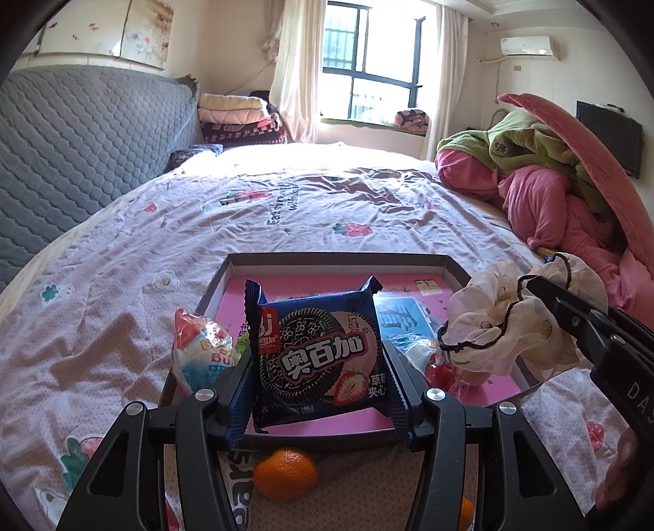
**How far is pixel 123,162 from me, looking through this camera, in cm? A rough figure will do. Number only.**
64

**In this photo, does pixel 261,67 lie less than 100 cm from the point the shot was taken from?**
No.

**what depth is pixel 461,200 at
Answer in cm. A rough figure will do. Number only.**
72

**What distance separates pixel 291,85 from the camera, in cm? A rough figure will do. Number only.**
192

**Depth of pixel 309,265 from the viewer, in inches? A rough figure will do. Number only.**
13

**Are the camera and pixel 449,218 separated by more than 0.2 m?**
Yes.

